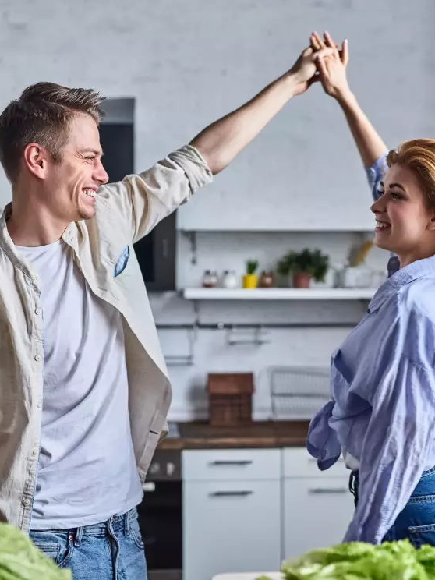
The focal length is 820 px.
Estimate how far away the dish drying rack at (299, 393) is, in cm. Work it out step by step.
Opposite edges: (270, 394), (330, 394)
Real size ~ 31.8 cm
Size in pixels = 330 - 270 = 60 px
Distance = focal length * real size / size in pixels = 820 * 31.8 / 60 = 434.6 cm
